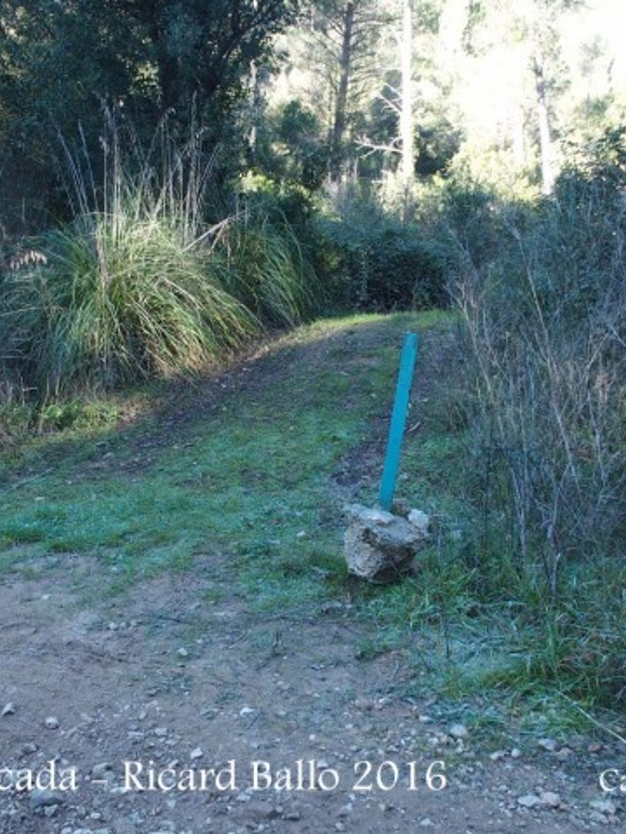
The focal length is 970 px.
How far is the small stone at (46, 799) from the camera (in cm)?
362.1
